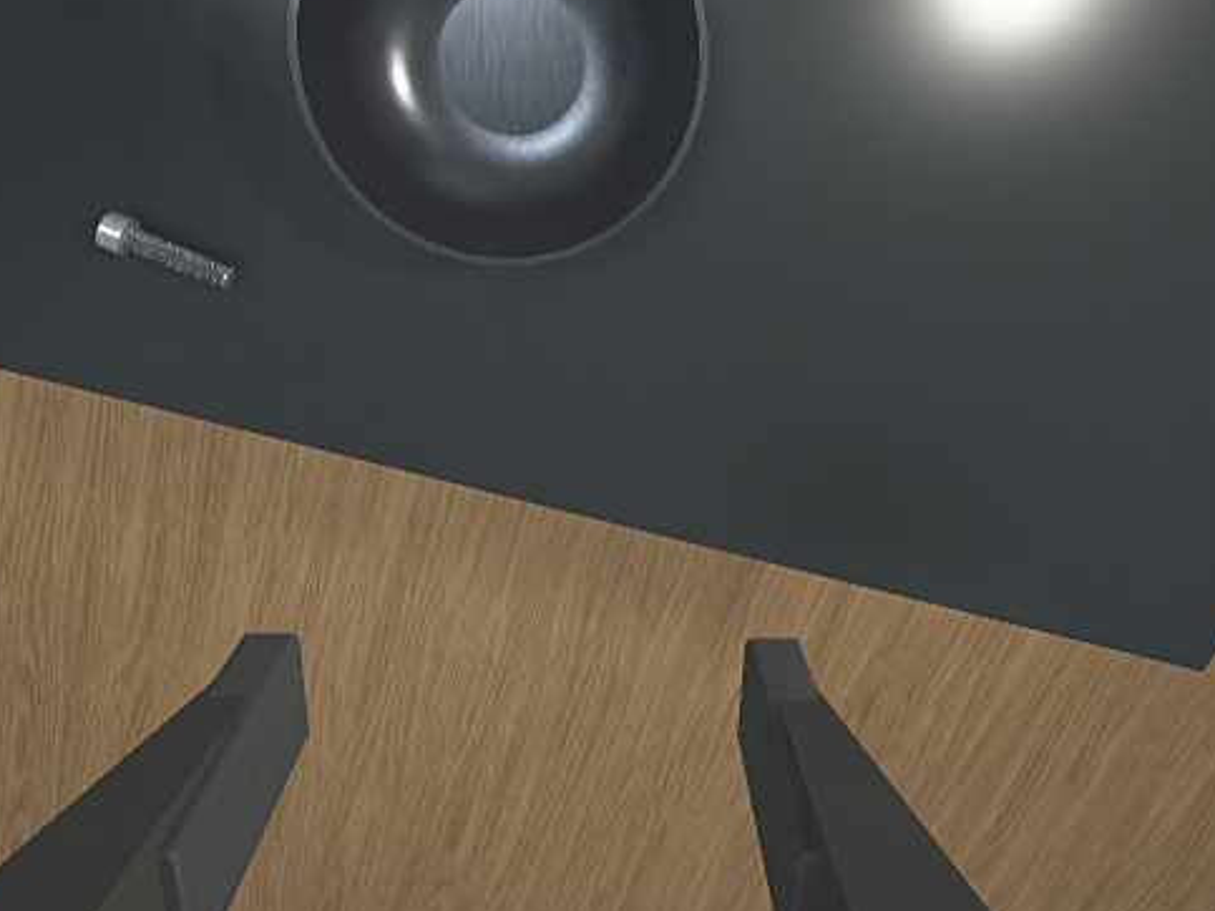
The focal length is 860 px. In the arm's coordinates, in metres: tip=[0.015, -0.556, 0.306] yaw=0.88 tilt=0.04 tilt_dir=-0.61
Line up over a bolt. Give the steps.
Bolt: at (159, 250)
Going straight down, the gripper lands at: (575, 270)
Gap right in the picture: about -0.168 m
Gap up in the picture: about 0.007 m
Picture right, in the arm's axes = (cos(yaw), sin(yaw)) = (cos(0.88), sin(0.88)) = (0.637, 0.771)
Picture up, in the arm's axes = (-sin(yaw), cos(yaw)) = (-0.771, 0.637)
Move = gap right * picture right + gap up * picture up = -0.168 * (0.637, 0.771) + 0.007 * (-0.771, 0.637) = (-0.112, -0.125) m
Target = tip + move = (0.015, -0.556) + (-0.112, -0.125) = (-0.097, -0.681) m
Length of the move = sqrt((-0.112)^2 + (-0.125)^2) = 0.168 m
Lined up before the move (within 0.02 m)? 0.168 >= 0.02, so no
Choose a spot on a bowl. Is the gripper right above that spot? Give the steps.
Bowl: at (499, 44)
Going straight down, the gripper lands at: (575, 270)
Gap right in the picture: about -0.031 m
Gap up in the picture: about 0.090 m
Picture right, in the arm's axes = (cos(yaw), sin(yaw)) = (cos(0.88), sin(0.88)) = (0.637, 0.771)
Picture up, in the arm's axes = (-sin(yaw), cos(yaw)) = (-0.771, 0.637)
Move = gap right * picture right + gap up * picture up = -0.031 * (0.637, 0.771) + 0.090 * (-0.771, 0.637) = (-0.089, 0.033) m
Target = tip + move = (0.015, -0.556) + (-0.089, 0.033) = (-0.074, -0.523) m
Length of the move = sqrt((-0.089)^2 + 0.033^2) = 0.095 m
Lined up (within 0.02 m)? 0.095 >= 0.02, so no
